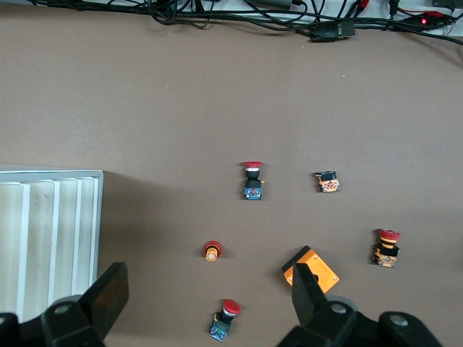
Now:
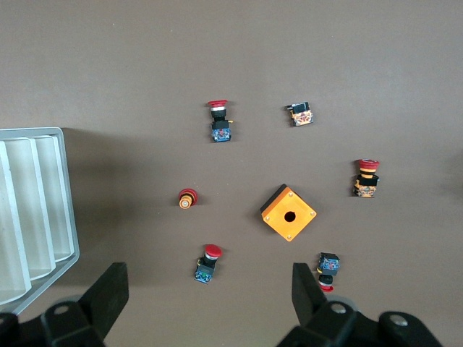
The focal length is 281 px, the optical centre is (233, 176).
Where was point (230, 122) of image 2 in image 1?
[262, 182]
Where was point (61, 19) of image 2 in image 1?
[122, 77]
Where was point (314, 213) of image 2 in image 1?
[336, 278]
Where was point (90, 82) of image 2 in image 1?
[137, 132]
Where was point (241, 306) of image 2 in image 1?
out of view
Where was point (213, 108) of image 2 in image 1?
[247, 168]
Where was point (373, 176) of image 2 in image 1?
[394, 246]
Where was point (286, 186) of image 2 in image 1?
[310, 248]
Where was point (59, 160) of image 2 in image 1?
[96, 198]
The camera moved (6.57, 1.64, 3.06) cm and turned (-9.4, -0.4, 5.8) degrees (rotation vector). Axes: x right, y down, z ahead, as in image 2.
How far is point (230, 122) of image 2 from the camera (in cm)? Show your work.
Match in image 1: (262, 182)
Lens distortion: small
With the camera's turn undone = (262, 182) rotated by (9.4, 0.4, -5.8) degrees = (262, 133)
Disparity in x = 262 - 230 = 32 px
Pixels from centre = 262 - 233 = 29 px
Depth = (focal length × move right - pixels from centre × move ahead) / disparity = (281 × 6.57 - 29 × 3.06) / 32 = (1846.17 - 88.74) / 32 = 1757.43 / 32 = 54.9 cm
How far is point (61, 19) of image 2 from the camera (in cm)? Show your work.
Match in image 1: (122, 77)
Lens distortion: small
With the camera's turn undone = (122, 77) rotated by (9.4, 0.4, -5.8) degrees = (104, 35)
Disparity in x = 104 - 61 = 43 px
Pixels from centre = 104 - 233 = -129 px
Depth = (focal length × move right - pixels from centre × move ahead) / disparity = (281 × 6.57 - (-129) × 3.06) / 43 = (1846.17 - (-394.74)) / 43 = 2240.91 / 43 = 52.1 cm
